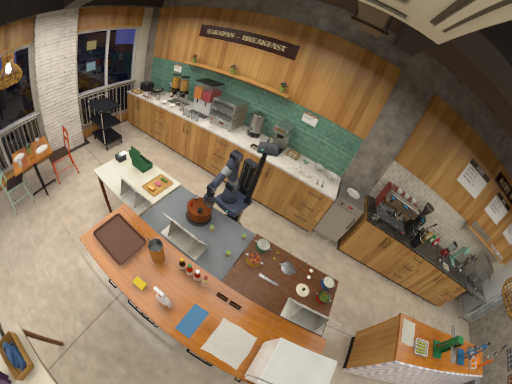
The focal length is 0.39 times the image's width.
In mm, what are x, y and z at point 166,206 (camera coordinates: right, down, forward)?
(-903, 146, 1880)

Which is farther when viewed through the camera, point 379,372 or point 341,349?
point 341,349

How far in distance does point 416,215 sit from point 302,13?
11.041ft

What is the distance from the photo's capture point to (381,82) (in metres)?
2.055

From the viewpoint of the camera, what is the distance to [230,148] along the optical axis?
3004mm

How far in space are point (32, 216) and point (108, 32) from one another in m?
3.705

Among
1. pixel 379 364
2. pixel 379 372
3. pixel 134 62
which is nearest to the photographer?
pixel 379 364

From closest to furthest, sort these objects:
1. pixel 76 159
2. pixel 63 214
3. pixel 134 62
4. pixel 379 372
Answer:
pixel 379 372, pixel 63 214, pixel 76 159, pixel 134 62

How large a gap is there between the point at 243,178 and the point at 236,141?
1.111 metres

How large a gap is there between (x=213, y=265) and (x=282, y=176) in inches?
65.69

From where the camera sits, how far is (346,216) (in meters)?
2.759

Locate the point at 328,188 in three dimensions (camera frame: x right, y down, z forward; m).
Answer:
(1.037, -0.050, 2.738)

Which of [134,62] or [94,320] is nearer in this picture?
[94,320]

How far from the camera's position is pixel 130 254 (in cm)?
129.2

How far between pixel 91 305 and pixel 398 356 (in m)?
3.243

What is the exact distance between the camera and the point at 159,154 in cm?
358.0

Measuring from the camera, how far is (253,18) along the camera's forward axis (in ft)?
7.545

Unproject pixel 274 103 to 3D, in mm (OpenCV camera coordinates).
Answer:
(296, -1418, 2989)

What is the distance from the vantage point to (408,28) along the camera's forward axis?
39.77 inches

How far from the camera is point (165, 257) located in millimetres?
1390

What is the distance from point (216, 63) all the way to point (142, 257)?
10.677 feet

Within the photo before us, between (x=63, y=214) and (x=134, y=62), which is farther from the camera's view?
(x=134, y=62)

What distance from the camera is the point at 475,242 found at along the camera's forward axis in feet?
6.987
